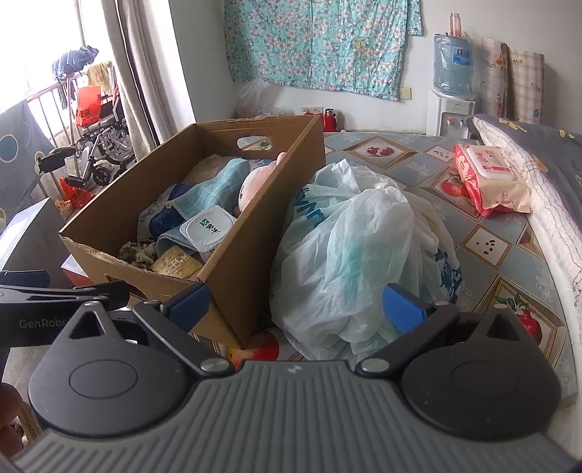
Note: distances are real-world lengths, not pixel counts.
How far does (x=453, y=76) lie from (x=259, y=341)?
1748 mm

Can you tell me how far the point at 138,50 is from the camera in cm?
119.6

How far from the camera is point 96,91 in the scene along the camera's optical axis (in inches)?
59.76

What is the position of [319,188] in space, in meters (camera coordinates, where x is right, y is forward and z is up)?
(0.027, 0.280, 0.035)

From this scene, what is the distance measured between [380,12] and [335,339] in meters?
1.912

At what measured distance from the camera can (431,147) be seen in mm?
562

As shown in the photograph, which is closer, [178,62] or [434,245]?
[434,245]

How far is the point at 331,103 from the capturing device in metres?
1.855

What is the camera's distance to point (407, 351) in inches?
2.38

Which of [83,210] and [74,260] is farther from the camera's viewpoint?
[74,260]

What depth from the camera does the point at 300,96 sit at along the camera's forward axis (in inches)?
73.79

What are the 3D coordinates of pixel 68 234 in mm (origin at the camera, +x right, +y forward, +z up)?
(-341, 308, -18)

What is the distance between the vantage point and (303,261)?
226 mm

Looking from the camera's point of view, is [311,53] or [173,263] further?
[311,53]

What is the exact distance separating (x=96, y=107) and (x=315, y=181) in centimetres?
216.5

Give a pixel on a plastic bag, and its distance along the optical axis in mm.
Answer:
[346, 255], 209 mm

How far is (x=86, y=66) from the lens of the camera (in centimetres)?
146.9

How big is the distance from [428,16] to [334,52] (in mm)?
726
